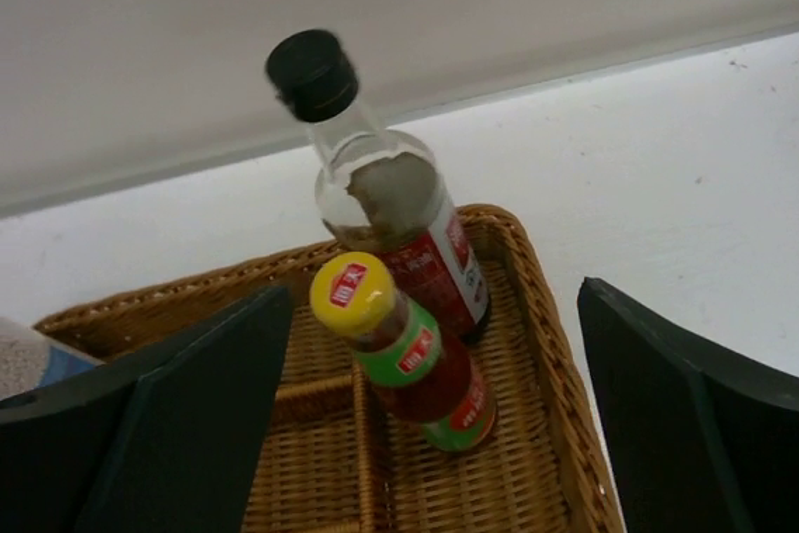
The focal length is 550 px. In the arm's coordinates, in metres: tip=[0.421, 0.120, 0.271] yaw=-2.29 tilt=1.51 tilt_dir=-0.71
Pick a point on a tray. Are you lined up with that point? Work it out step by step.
Tray: pixel (500, 498)
Spot straight below the gripper: (531, 482)
Error right in the picture ~ -0.020 m
Error up in the picture ~ -0.008 m
Picture right, in the arm's axes = (cos(yaw), sin(yaw)) = (cos(-2.29), sin(-2.29)) = (-0.659, -0.752)
Picture up, in the arm's axes = (-sin(yaw), cos(yaw)) = (0.752, -0.659)
Move = error right * picture right + error up * picture up = -0.020 * (-0.659, -0.752) + (-0.008) * (0.752, -0.659) = (0.007, 0.020) m
Goal = tip + move = (0.421, 0.120) + (0.007, 0.020) = (0.428, 0.140) m
Length of the move = sqrt(0.007**2 + 0.020**2) = 0.021 m
Lined up (within 0.02 m)? 0.021 >= 0.02, so no
